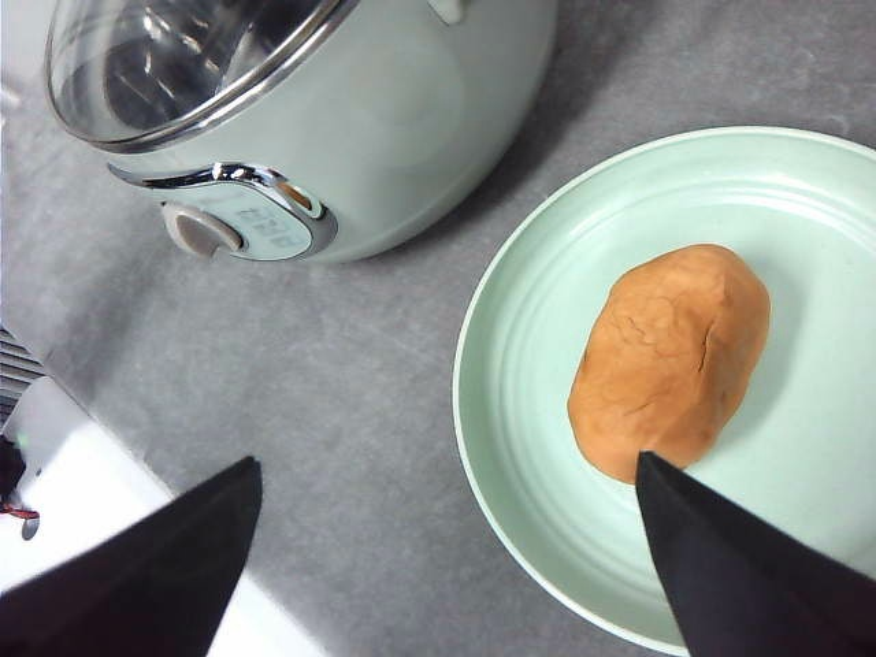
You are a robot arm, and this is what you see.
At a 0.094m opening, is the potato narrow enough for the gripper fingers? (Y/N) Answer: Y.
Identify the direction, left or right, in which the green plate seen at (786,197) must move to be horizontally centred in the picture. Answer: Left.
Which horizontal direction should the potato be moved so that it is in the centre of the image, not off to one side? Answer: Left.
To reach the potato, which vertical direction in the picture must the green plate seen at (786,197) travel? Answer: Down.
